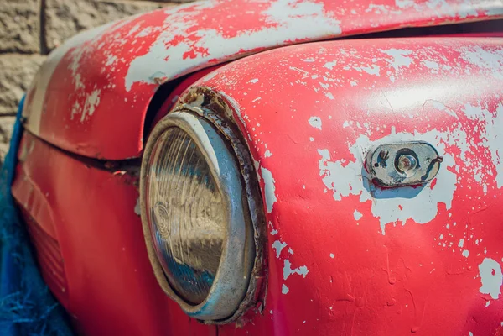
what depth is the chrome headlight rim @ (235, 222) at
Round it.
roughly 73 cm
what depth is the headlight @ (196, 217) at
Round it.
roughly 78 cm
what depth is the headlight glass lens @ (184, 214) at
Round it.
roughly 79 cm
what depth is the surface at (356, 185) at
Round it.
roughly 74 cm
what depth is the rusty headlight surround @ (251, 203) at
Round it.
roughly 73 cm
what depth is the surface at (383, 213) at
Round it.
roughly 74 cm
